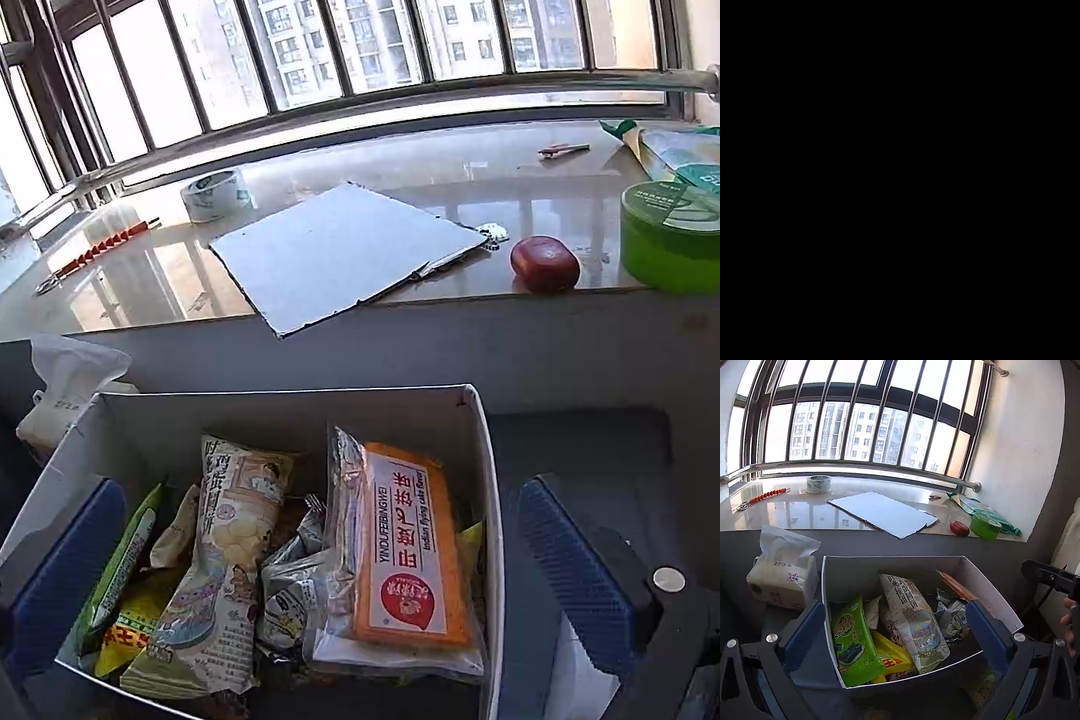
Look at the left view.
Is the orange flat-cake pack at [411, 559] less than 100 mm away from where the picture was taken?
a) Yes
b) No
b
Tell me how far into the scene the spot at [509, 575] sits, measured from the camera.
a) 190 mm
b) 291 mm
b
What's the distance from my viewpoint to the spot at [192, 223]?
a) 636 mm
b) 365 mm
a
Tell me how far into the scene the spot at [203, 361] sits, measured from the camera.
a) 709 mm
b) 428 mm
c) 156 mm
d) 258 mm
b
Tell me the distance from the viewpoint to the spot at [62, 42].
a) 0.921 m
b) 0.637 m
b
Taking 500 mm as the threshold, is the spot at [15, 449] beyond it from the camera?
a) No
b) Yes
b
